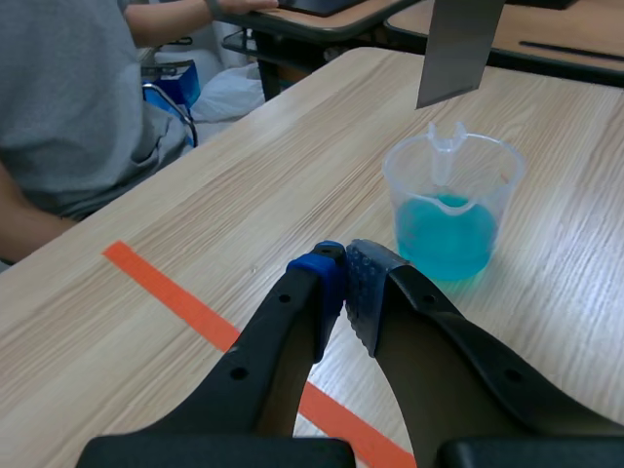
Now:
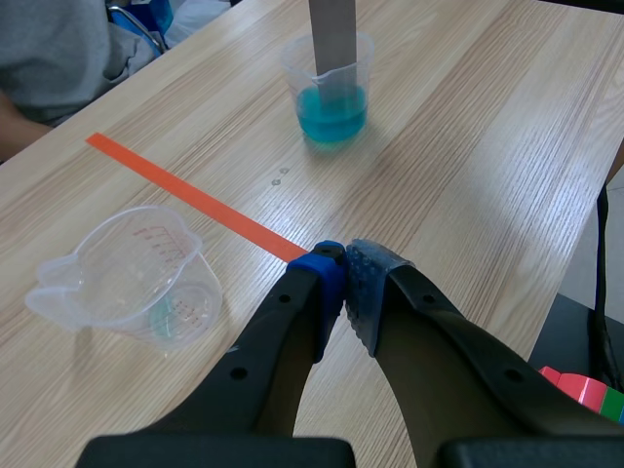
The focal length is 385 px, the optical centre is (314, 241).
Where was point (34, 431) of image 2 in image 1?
out of view
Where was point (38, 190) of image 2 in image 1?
[29, 326]
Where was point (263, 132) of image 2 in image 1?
hidden
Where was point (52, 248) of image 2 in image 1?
[32, 434]
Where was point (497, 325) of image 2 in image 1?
out of view
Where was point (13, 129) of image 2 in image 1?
[16, 221]
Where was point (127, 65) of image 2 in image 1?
[157, 146]
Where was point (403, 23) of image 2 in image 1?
[496, 118]
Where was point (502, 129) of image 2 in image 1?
out of view
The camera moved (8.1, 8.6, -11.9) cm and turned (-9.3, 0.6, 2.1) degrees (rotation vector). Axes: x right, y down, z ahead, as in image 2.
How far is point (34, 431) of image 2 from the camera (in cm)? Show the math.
In image 1: out of view, so can't triangulate
Depth ≈ 28.6 cm
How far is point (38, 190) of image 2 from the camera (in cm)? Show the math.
In image 1: (29, 326)
Lens distortion: small
With the camera's turn undone = (29, 326) rotated by (9.3, -0.6, -2.1) degrees = (32, 273)
Disparity in y = 273 − 190 = 83 px
Pixels from centre = 273 − 241 = 32 px
Depth = (focal length × move down − pixels from centre × move ahead) ÷ disparity = (385 × 8.6 − 32 × (-11.9)) ÷ 83 = (3311 − (-380.8)) ÷ 83 = 3691.8 ÷ 83 = 44.5 cm
